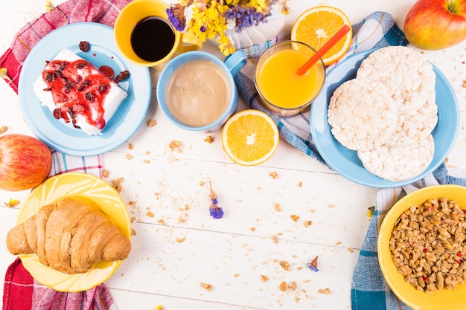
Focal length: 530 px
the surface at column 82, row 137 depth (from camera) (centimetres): 73
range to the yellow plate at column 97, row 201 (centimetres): 73
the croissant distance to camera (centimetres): 69
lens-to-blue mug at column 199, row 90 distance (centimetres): 70
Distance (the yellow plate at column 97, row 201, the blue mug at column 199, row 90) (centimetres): 21
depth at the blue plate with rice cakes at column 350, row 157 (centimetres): 70
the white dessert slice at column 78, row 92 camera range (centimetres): 70
